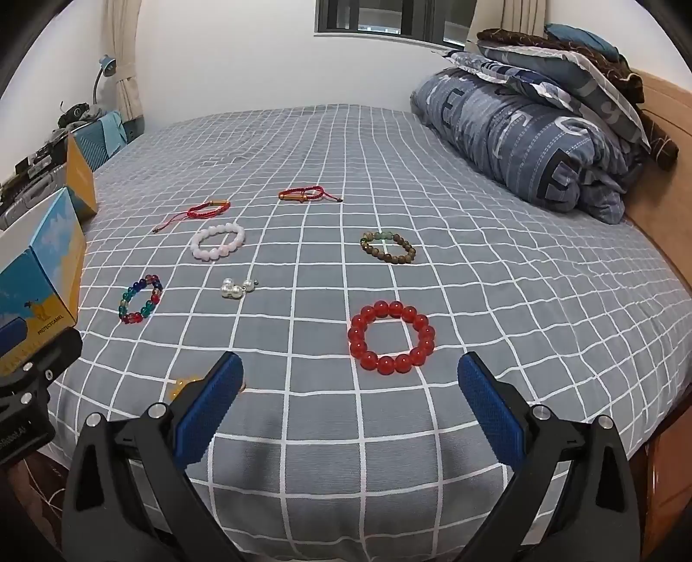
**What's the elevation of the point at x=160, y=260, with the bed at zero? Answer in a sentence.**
Its height is 0.0 cm.

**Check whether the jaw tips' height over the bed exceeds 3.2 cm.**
yes

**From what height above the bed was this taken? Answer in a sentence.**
The camera is at 17.3 cm.

